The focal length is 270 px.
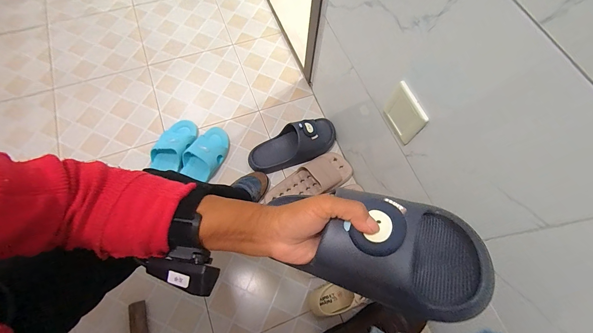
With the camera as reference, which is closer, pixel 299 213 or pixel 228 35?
pixel 299 213

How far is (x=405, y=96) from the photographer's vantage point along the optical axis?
48.7cm

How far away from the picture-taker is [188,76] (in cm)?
97.1

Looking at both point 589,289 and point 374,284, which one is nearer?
point 374,284

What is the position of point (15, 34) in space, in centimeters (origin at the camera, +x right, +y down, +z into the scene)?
(-115.3, -54.0, 112.2)

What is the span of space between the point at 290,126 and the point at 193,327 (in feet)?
1.93

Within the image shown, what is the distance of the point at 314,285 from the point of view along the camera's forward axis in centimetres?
71.8

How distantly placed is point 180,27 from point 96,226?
1.04 m

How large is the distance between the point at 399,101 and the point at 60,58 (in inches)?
48.56

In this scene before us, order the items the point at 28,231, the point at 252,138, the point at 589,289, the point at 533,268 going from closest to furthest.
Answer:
the point at 28,231, the point at 589,289, the point at 533,268, the point at 252,138

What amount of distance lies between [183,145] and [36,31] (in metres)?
0.92

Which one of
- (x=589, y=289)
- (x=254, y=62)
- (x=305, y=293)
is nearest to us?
(x=589, y=289)

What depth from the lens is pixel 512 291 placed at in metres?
0.39

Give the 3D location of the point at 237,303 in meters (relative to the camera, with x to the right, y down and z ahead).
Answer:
(-0.152, 0.353, 0.703)

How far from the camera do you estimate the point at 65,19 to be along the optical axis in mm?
1154

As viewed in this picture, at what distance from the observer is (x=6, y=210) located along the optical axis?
0.21m

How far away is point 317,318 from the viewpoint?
0.69 meters

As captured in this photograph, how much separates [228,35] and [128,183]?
37.01 inches

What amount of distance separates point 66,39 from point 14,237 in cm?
123.3

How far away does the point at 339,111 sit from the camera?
89.9cm

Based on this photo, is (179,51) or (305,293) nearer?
(305,293)

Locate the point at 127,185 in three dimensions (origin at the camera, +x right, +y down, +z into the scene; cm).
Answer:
(-17.4, 1.9, 28.2)

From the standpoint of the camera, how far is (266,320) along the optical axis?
2.259ft
